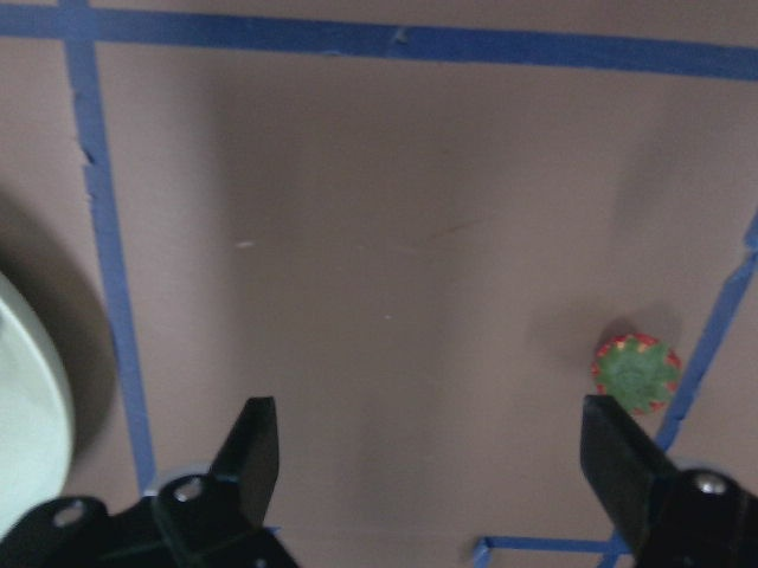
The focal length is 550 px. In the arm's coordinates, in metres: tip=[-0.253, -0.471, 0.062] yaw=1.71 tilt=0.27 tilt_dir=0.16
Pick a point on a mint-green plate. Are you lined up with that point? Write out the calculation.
Mint-green plate: at (36, 395)
Where the gripper would land: (419, 305)
Error right in the picture: about -0.151 m
Error up in the picture: about -0.028 m
Picture right, in the arm's axes = (cos(yaw), sin(yaw)) = (cos(1.71), sin(1.71)) = (-0.139, 0.990)
Picture up, in the arm's axes = (-sin(yaw), cos(yaw)) = (-0.990, -0.139)
Move = error right * picture right + error up * picture up = -0.151 * (-0.139, 0.990) + (-0.028) * (-0.990, -0.139) = (0.049, -0.146) m
Target = tip + move = (-0.253, -0.471) + (0.049, -0.146) = (-0.204, -0.617) m
Length of the move = sqrt(0.049^2 + (-0.146)^2) = 0.154 m
Lined up (within 0.02 m)? 0.154 >= 0.02, so no
